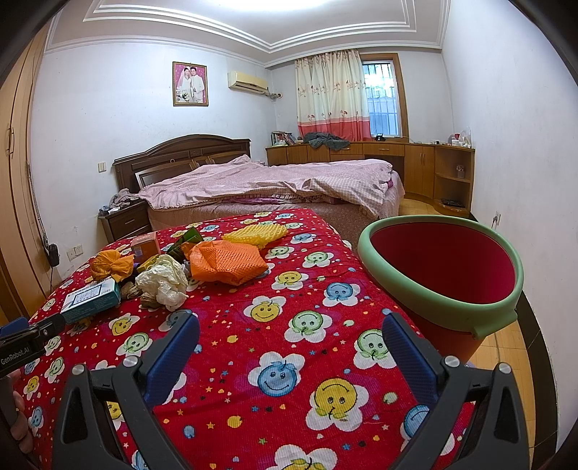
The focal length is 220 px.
What's the z-distance of the spot at pixel x=460, y=157 from the camera, in cm? Roughly is fine.
Around 182 cm

Is the distance from the camera to the spot at pixel x=393, y=76 smaller than the distance from the camera to the spot at pixel x=288, y=193? Reply YES or NO.
NO

Which lies at a shorter distance from the camera: the spot at pixel x=458, y=238 or the spot at pixel x=281, y=410?
The spot at pixel x=281, y=410

i need the depth for the spot at pixel x=128, y=353
In cm, please. Roughly is fine.
Around 15 cm

Based on this photo, what's the distance between the spot at pixel x=460, y=157 and the spot at pixel x=128, y=353, in cm? Roughly is fine.
Around 293 cm

Between the spot at pixel x=393, y=76 and the spot at pixel x=281, y=410, how far is it, in cm? Roughly is fine.
Around 400 cm

Give the depth of the spot at pixel x=309, y=157 relative to the camera. In cm, please. Roughly is fine.
Around 333 cm

